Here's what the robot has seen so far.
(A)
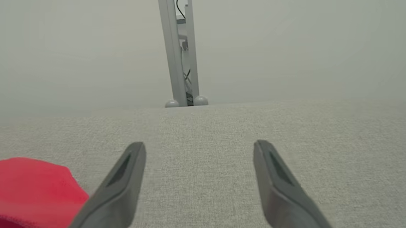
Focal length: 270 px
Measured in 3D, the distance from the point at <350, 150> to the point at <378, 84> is 52.6 cm.
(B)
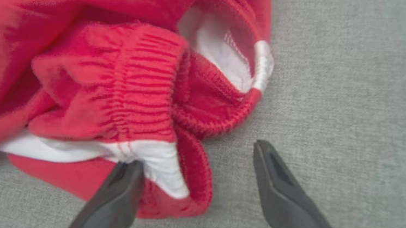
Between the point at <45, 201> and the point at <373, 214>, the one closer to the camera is the point at <373, 214>.
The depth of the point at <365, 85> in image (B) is 12.7 cm.
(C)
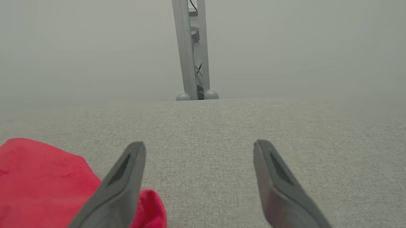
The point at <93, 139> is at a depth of 32.9 cm.
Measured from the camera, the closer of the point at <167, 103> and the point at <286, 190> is the point at <286, 190>.
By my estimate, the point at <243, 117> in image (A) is 37.0 cm from the camera.
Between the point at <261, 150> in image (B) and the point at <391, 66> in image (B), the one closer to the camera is the point at <261, 150> in image (B).
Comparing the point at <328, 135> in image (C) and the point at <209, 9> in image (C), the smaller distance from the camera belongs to the point at <328, 135> in image (C).
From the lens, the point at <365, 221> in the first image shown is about 20.9 cm away.
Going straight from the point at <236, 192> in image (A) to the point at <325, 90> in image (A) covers 57.5 cm.
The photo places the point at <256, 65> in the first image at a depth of 69.0 cm.
